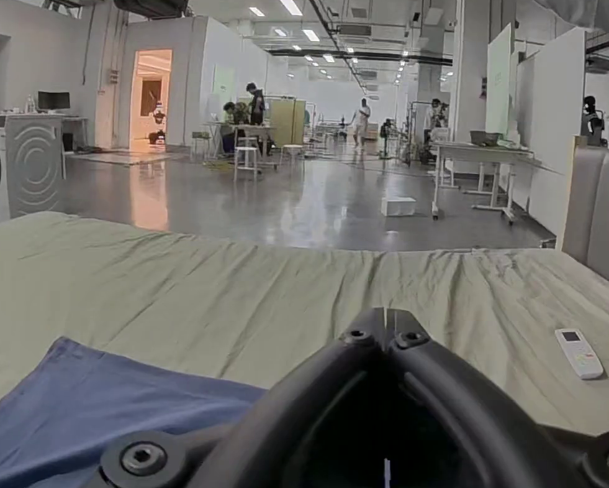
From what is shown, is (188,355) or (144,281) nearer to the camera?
(188,355)

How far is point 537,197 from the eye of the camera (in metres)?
2.796

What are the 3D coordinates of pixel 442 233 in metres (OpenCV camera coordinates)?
(1.140, -0.063, 2.781)

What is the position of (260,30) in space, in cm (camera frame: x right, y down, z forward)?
(-127.0, -490.4, 732.8)

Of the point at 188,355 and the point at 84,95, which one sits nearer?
the point at 188,355

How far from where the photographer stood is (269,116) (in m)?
6.841

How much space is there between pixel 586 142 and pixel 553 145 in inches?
82.04

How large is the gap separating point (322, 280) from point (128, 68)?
8.133 m

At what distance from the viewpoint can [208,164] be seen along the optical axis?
5920 mm

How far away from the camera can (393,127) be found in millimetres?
6757

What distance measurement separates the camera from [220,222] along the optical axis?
3111 mm

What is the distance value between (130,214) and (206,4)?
6.164 m

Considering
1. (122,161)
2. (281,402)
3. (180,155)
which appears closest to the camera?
(281,402)

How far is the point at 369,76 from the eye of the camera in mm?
6809

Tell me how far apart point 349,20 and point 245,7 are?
2.605m

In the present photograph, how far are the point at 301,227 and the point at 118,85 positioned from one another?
6606 mm

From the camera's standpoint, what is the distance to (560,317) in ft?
1.953

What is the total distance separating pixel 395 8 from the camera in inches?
261.54

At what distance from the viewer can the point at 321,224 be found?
10.155ft

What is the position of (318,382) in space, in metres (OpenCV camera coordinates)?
(0.002, 0.033, 0.082)

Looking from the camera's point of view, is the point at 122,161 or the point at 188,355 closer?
the point at 188,355

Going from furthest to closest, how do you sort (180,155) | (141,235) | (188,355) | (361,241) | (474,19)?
(180,155) > (474,19) > (361,241) > (141,235) > (188,355)

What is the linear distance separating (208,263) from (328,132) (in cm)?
649.6
